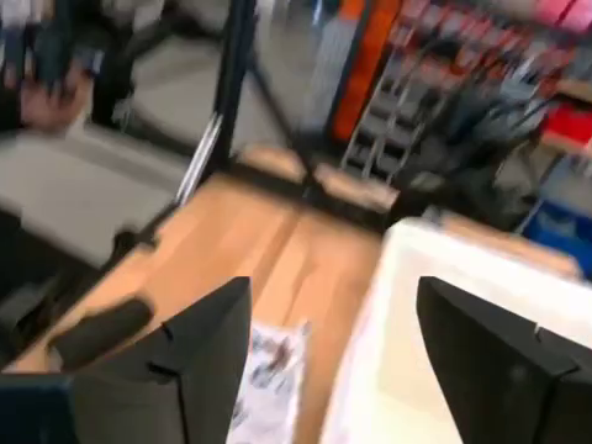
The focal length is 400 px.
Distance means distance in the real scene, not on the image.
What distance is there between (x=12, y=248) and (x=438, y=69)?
2032 millimetres

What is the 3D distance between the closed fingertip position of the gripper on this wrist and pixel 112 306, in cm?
38.2

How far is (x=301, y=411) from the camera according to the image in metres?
0.422

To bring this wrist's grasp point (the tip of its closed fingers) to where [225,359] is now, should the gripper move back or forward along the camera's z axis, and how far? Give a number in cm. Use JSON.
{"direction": "back", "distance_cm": 2.9}

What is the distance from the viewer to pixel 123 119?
782mm

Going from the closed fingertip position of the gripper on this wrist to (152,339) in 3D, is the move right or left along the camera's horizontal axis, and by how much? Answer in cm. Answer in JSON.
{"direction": "left", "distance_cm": 3.5}

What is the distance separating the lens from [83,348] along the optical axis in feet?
1.252

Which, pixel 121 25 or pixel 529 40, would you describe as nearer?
pixel 121 25

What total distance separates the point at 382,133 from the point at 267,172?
5.245 feet

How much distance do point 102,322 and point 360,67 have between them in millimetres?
2242

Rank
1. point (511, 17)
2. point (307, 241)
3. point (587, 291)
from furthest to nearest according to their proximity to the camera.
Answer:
point (511, 17) → point (307, 241) → point (587, 291)

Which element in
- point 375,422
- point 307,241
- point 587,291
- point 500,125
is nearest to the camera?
point 587,291

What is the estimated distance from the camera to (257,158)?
81.0cm

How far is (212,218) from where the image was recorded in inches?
25.59

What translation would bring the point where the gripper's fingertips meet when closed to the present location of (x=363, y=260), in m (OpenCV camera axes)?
(0.101, 0.045, 0.551)

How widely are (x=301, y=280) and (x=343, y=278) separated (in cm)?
7.0

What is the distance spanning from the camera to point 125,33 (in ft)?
2.279

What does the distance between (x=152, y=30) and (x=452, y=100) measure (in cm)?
56.5

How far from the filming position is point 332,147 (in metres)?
2.594

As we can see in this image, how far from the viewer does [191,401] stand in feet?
0.207

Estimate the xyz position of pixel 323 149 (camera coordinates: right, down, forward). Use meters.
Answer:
(0.175, -0.458, 2.548)

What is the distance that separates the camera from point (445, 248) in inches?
14.36

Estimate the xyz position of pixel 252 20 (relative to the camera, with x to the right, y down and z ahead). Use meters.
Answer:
(-0.067, -0.309, 0.611)

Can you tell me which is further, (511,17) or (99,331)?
(511,17)

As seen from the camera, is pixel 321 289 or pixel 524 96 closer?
pixel 321 289

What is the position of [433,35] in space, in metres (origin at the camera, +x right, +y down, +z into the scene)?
(0.696, -0.947, 2.022)

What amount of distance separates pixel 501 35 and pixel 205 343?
227.2cm
